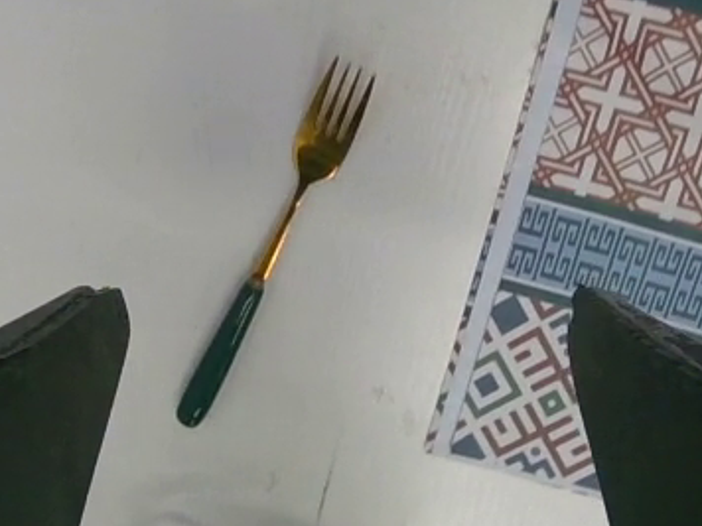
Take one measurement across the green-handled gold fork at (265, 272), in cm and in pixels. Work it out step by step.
Real size ≈ 18.6 cm
Edges: (200, 423), (355, 67)
Apparent size = √((355 - 200)² + (423 - 67)²) = 388 px
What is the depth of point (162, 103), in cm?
34.8
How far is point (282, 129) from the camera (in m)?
0.343
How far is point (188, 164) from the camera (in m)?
0.353
